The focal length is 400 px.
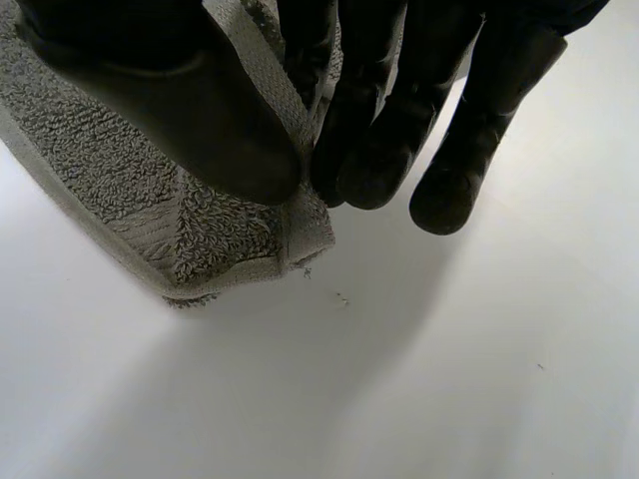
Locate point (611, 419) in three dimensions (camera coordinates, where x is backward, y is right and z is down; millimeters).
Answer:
(-159, 121, 75)

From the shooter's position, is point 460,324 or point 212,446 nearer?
point 212,446

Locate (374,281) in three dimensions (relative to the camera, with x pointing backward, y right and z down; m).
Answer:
(-0.160, 0.024, 0.019)

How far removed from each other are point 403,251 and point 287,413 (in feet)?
0.264

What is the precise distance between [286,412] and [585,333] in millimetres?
139

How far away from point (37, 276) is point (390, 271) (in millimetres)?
130

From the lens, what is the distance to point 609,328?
17.9cm

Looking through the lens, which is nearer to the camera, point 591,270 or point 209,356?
point 209,356

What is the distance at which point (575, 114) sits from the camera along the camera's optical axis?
26.2 cm

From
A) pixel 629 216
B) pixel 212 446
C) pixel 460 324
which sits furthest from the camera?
pixel 629 216

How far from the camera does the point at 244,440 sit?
12.5 cm

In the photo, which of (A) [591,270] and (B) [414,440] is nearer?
(B) [414,440]

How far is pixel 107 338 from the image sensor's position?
0.421ft

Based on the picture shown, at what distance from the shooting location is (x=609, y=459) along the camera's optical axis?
5.98 inches

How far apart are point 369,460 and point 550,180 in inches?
7.11

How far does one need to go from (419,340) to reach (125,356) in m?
0.106

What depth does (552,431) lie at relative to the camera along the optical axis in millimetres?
151

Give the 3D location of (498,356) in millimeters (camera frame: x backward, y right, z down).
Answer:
(-159, 74, 49)

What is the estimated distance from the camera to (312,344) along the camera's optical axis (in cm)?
14.3

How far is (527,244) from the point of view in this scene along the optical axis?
0.191 meters

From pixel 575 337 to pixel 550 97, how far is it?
0.568 feet

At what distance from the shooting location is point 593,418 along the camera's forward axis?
15.8cm

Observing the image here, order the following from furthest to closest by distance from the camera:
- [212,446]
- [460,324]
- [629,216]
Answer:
[629,216] → [460,324] → [212,446]
